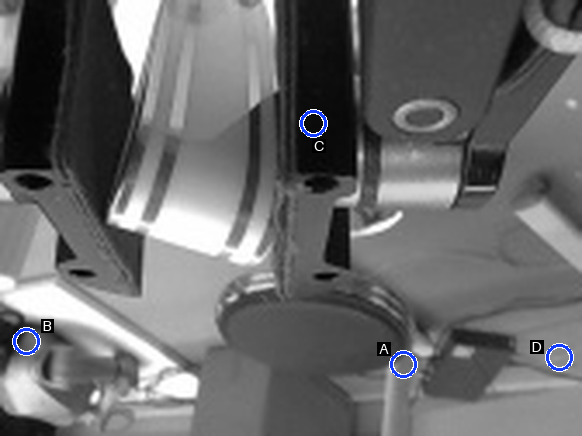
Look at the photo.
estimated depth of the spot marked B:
2.3 metres.
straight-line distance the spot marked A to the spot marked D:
0.5 metres.
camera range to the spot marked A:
2.0 metres.
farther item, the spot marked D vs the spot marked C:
The spot marked D.
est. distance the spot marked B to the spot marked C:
2.4 metres.
